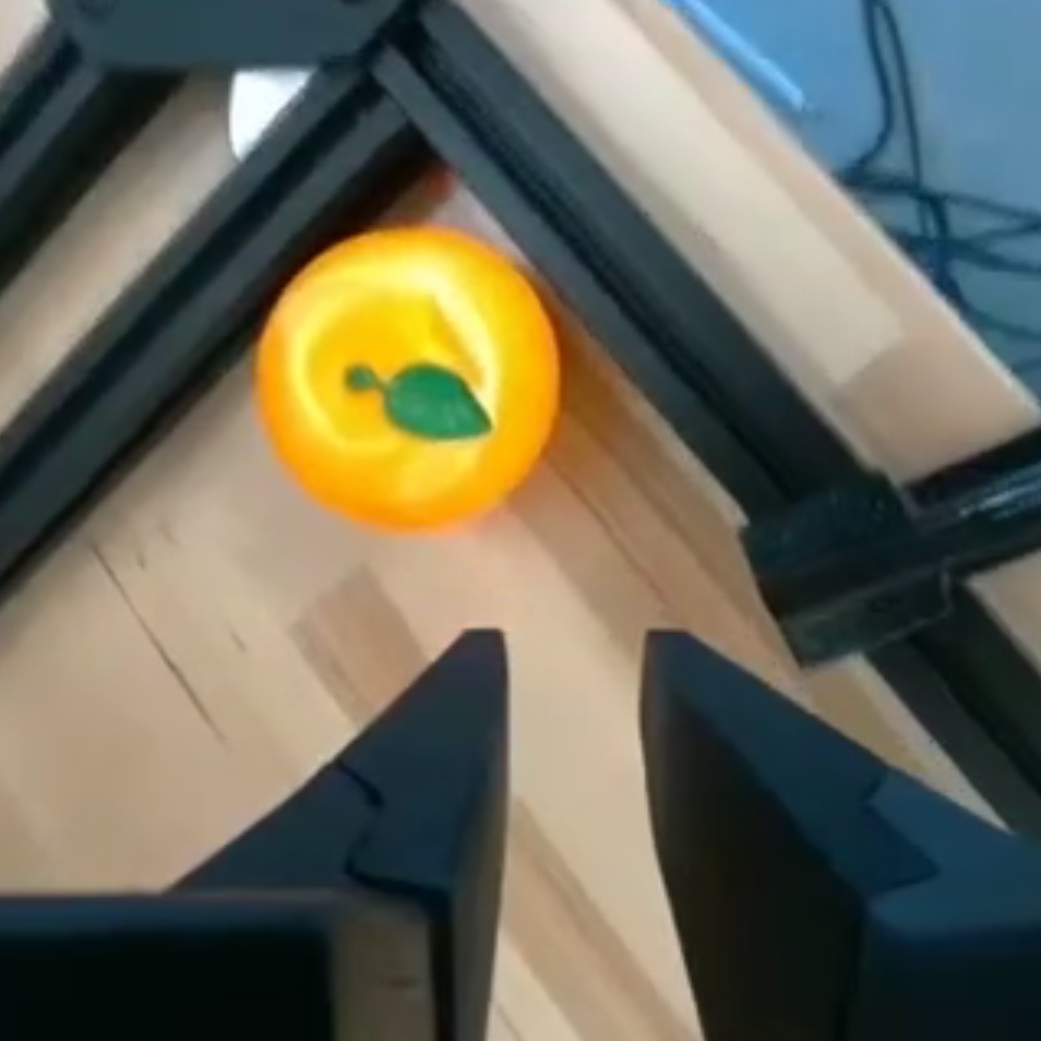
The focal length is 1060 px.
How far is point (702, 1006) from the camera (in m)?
0.086
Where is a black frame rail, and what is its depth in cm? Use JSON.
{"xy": [417, 96], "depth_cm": 18.7}
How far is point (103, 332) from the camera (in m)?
0.211
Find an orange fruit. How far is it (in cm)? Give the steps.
Position in the image: (404, 355)
Edges: (256, 378), (558, 378)
Size in the image = 558 - 256 = 302 px
True size ≈ 4.9 cm
Depth = focal length * true size / size in the image = 1060 * 4.9 / 302 = 17.2 cm
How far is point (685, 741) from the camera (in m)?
0.087
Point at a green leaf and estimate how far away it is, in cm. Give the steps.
Position in the image: (433, 410)
Edges: (384, 402), (476, 402)
Size in the image = 476 - 384 = 92 px
True size ≈ 1.4 cm
Depth = focal length * true size / size in the image = 1060 * 1.4 / 92 = 16.1 cm
